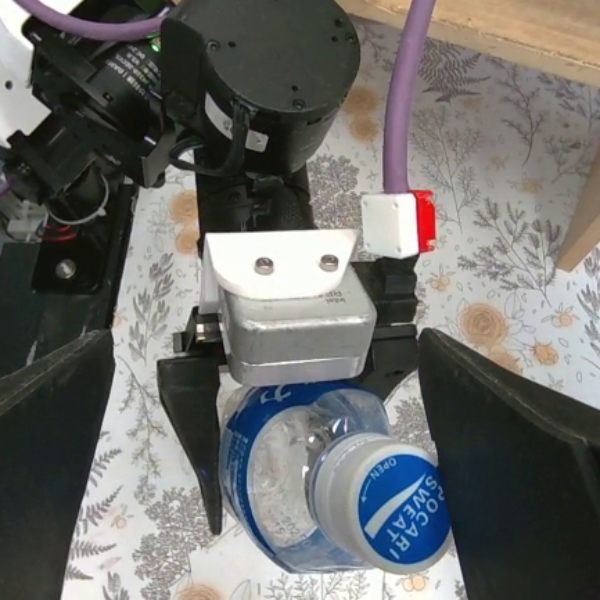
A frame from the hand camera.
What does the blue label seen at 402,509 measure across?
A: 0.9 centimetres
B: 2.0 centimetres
B
